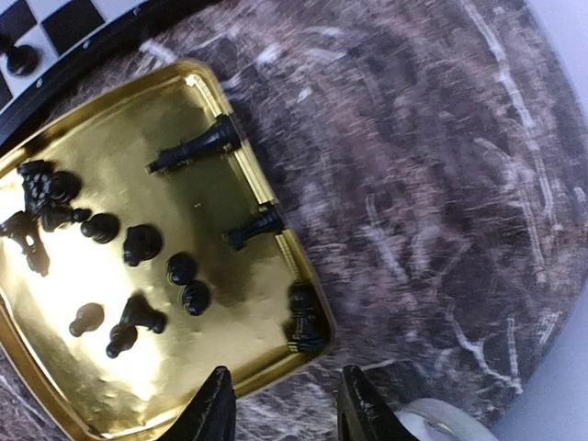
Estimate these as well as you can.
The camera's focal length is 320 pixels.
(1) What's the camera's distance to point (251, 237)? (Unit: inches) Reply in plain English.
Solution: The depth of point (251, 237) is 6.4 inches.
(2) Tell me the distance from the camera to point (440, 19). (Unit: inches) Reply in plain English.
Solution: The range from the camera to point (440, 19) is 7.4 inches.
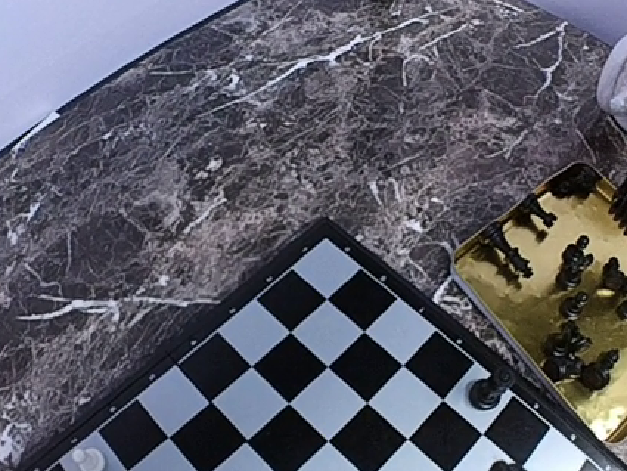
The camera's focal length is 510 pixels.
(3) What's the camera's distance to point (114, 155)? (Unit: inches) Reply in plain English.
Solution: The depth of point (114, 155) is 16.0 inches.
(4) Tell me the distance from the camera to point (396, 352). (Unit: inches) Reply in plain English.
Solution: The range from the camera to point (396, 352) is 11.6 inches.
